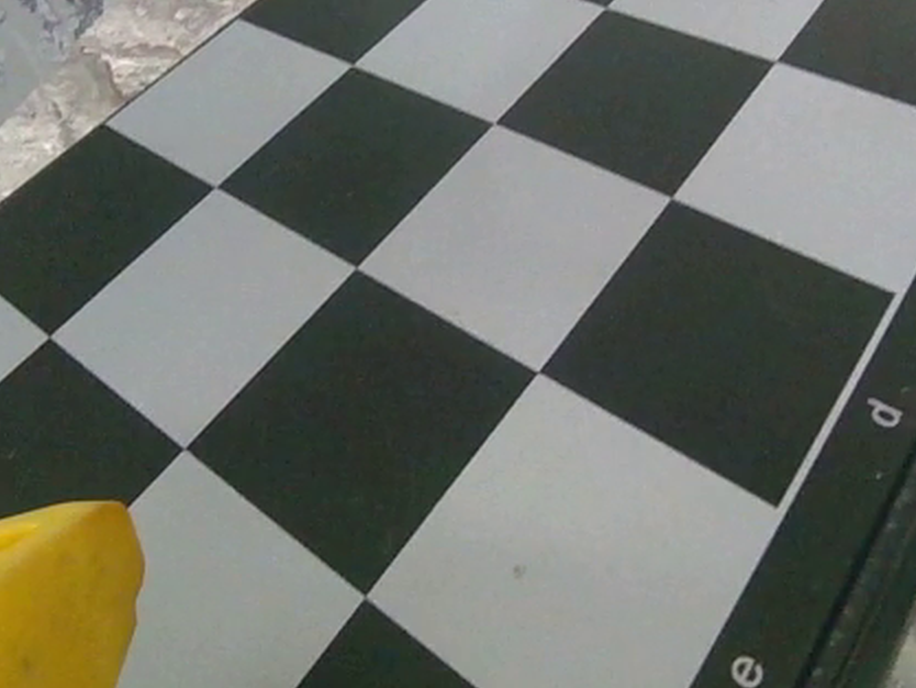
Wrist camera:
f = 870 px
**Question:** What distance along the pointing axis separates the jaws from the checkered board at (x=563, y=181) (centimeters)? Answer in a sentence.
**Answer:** Along where the gripper points, the separation between its tips and the checkered board at (x=563, y=181) is 7.5 centimeters.

